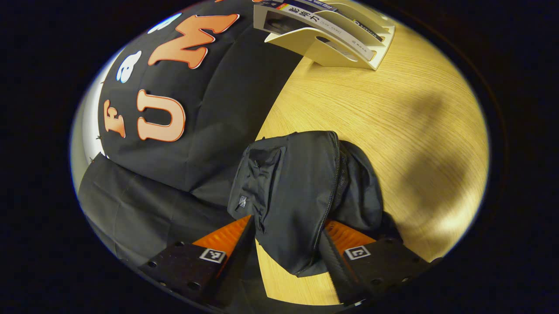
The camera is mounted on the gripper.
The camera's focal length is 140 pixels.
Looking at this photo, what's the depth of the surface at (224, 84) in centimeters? 49.6 centimeters
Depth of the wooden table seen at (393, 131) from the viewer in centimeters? 12.8 centimeters
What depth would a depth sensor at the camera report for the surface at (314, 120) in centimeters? 30.1 centimeters
